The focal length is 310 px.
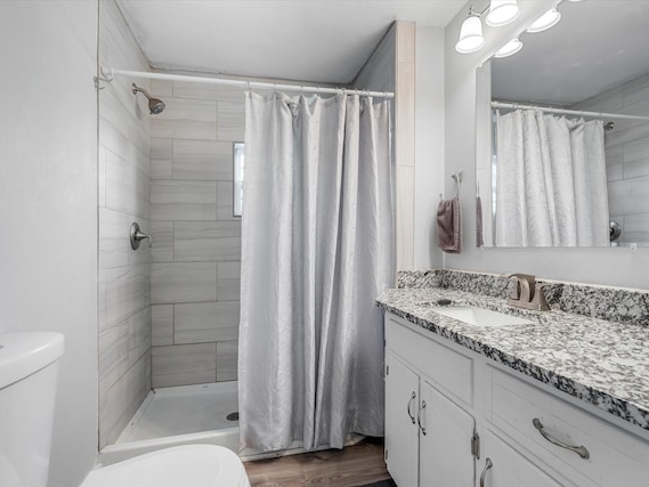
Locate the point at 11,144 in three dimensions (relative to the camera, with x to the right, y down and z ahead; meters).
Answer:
(-0.88, -0.28, 0.88)

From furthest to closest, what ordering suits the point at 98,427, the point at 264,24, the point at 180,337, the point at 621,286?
the point at 180,337, the point at 264,24, the point at 98,427, the point at 621,286

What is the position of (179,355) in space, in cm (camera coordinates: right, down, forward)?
(-108, 83, 231)

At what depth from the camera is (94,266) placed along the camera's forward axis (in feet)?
4.69

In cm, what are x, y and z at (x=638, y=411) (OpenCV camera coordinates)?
(47, 25, 47)

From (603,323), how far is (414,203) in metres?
1.04

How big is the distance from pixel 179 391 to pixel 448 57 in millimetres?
2847

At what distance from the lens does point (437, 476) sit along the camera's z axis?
103cm

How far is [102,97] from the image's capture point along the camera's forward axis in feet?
4.98

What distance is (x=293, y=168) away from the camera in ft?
5.56

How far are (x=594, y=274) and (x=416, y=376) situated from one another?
0.72 m

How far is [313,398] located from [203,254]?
1.34 meters

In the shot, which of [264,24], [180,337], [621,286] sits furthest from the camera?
[180,337]

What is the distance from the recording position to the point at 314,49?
2114mm

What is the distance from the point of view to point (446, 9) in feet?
5.62

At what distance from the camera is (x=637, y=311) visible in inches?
36.0

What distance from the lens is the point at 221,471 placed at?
0.87 meters

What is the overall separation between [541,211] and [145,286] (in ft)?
7.71

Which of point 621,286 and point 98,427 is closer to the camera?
point 621,286

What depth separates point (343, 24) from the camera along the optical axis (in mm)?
1839

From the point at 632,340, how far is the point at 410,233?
1.09 meters

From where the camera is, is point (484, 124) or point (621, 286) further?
point (484, 124)
